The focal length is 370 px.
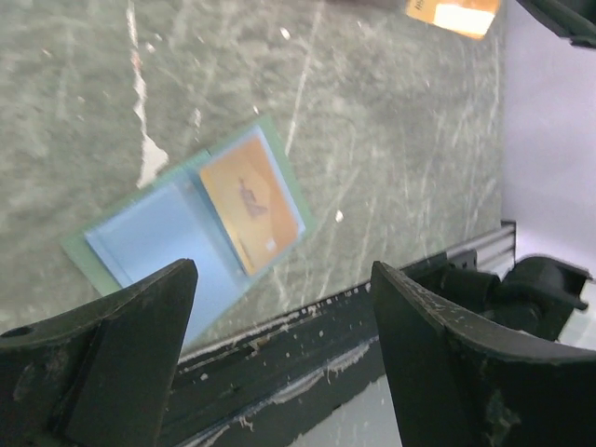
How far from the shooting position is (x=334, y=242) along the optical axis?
33.9 cm

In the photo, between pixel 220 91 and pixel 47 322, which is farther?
pixel 220 91

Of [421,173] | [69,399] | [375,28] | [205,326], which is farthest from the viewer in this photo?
[421,173]

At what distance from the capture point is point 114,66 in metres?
0.20

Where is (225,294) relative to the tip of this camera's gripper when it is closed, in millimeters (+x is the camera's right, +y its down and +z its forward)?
(-51, 29, 104)

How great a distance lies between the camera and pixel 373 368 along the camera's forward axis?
390mm

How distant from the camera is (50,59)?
0.599 ft

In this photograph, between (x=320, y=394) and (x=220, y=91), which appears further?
(x=320, y=394)

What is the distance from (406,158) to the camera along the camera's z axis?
0.41 meters

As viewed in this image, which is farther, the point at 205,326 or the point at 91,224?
the point at 205,326

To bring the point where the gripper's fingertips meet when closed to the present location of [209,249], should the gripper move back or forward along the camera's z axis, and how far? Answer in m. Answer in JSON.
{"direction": "forward", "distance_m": 0.093}

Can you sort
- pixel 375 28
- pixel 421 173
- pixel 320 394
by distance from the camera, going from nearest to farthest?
pixel 320 394 → pixel 375 28 → pixel 421 173

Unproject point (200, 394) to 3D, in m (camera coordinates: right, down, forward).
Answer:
(-0.068, 0.119, 0.255)

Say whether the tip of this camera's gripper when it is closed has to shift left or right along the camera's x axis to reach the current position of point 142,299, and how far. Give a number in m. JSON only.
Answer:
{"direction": "left", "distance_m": 0.043}

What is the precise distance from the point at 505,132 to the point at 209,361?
60.3cm

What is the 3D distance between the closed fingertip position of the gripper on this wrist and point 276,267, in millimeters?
146

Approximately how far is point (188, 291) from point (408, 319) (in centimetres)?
8.1

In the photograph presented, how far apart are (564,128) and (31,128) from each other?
713 mm

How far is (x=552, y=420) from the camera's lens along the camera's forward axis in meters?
0.05

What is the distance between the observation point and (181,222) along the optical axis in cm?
22.6

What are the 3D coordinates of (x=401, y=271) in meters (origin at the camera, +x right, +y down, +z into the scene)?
(0.121, 0.053, 0.423)

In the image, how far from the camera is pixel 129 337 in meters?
0.09

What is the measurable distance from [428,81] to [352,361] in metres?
0.33

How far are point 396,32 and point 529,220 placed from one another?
46.2cm

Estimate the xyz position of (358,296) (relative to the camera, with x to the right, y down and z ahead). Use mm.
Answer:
(62, 71, 369)

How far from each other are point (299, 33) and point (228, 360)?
0.26m

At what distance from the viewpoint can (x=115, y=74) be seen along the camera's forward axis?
20.3 cm
